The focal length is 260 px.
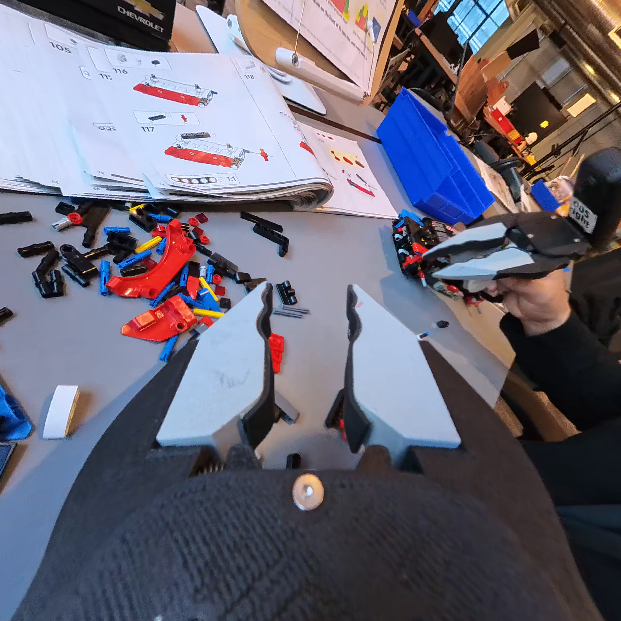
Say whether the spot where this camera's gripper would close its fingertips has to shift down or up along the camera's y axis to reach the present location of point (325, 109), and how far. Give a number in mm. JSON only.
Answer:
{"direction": "up", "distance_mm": 398}

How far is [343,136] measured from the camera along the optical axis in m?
0.545

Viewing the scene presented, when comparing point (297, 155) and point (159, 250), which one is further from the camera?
point (297, 155)

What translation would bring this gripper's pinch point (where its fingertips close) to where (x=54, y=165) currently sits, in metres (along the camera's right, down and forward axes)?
(-0.176, -0.085, 0.028)

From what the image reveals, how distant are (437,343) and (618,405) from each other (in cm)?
26.4

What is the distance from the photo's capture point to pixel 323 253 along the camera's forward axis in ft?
1.060

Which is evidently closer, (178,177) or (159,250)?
(159,250)

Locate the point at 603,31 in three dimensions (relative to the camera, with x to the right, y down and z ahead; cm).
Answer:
(500.6, -476.8, 445.3)

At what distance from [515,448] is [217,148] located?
12.13 inches

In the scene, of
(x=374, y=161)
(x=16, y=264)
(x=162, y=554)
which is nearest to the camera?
(x=162, y=554)

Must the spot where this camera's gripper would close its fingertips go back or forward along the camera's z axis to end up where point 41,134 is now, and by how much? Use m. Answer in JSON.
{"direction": "forward", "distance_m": 0.034}

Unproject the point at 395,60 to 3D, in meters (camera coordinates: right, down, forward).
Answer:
(0.851, -2.503, 2.611)

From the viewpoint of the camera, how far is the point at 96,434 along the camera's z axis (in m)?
0.139

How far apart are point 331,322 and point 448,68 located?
3.634m

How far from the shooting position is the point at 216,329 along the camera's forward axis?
9.7 cm

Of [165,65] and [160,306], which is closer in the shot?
[160,306]

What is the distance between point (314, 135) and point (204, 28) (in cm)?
22.6

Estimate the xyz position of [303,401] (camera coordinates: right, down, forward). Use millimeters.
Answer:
(-6, 76, 217)

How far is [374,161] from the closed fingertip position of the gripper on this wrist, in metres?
0.547

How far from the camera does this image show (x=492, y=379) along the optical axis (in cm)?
42.4

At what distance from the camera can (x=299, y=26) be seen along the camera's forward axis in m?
0.343

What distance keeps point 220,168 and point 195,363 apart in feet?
0.755

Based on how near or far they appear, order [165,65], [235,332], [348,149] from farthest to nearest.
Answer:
[348,149] > [165,65] > [235,332]

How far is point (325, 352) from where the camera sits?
0.832ft

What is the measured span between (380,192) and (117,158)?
0.436 metres

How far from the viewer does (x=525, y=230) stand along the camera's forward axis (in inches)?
12.00

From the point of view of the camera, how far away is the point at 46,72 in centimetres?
21.2
